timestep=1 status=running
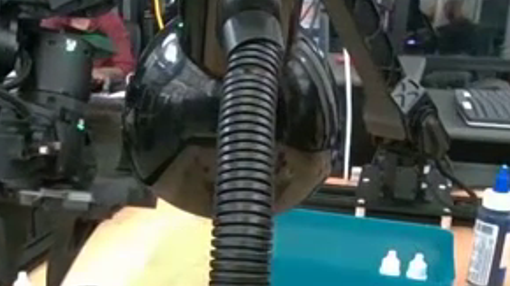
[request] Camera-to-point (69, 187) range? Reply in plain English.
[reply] It's about 0.414 meters away.
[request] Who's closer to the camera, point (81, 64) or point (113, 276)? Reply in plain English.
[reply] Point (81, 64), I think.
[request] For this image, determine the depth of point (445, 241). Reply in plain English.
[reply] It's about 0.503 meters away.
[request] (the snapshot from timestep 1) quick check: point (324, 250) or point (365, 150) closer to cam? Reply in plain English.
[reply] Point (324, 250) is closer.
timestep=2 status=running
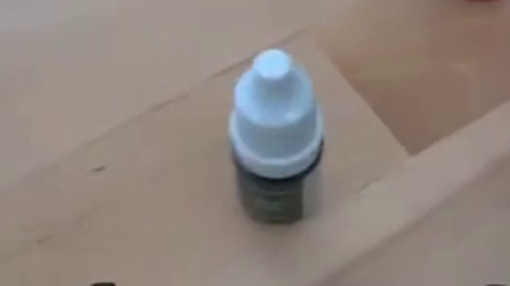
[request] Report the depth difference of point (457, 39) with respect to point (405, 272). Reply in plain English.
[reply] Close to 0.030 meters.
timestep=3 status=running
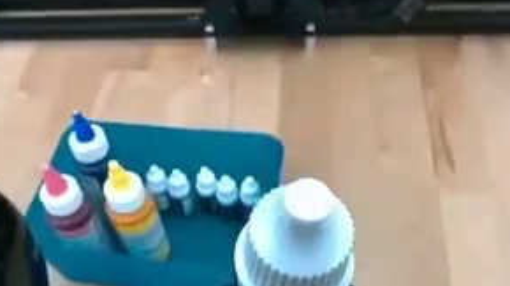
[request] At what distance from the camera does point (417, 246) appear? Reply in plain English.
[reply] 0.457 meters or so.
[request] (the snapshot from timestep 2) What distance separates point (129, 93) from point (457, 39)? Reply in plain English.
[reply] Around 0.084 meters, point to point.
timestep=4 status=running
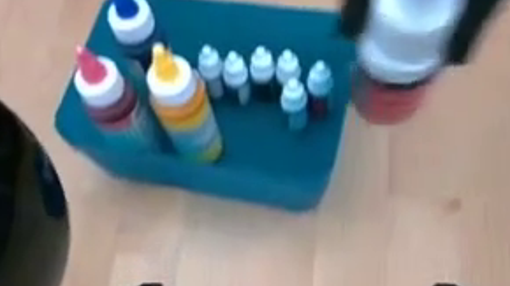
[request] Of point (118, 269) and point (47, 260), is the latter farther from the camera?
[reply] no
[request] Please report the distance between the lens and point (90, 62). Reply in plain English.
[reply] Estimated at 0.337 meters.
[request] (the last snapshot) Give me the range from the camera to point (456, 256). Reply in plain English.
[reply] 0.368 meters from the camera.
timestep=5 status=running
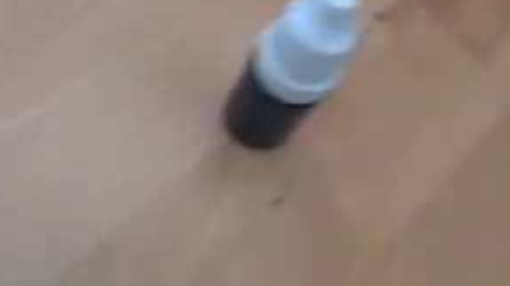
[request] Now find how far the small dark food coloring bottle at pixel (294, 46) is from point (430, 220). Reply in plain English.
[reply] Roughly 0.068 meters.
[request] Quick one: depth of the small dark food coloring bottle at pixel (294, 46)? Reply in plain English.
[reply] Approximately 0.112 meters.
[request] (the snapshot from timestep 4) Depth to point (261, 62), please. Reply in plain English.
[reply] Its depth is about 0.406 meters.
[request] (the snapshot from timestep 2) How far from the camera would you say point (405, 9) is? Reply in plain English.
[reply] The camera is 0.155 meters from point (405, 9).
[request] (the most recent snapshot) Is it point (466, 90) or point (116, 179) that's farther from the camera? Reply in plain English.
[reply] Point (466, 90) is the more distant one.
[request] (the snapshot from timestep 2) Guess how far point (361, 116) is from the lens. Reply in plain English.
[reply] Approximately 0.139 meters.
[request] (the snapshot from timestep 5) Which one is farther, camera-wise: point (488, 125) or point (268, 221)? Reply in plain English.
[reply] I'd go with point (488, 125).
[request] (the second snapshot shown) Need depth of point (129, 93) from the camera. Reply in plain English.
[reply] Around 0.144 meters.
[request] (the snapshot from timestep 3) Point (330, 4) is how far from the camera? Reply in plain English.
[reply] I'd estimate 0.638 meters.
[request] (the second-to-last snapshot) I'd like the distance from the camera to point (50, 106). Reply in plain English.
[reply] It's about 0.457 meters away.
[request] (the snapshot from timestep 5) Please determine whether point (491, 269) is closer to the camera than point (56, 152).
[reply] no
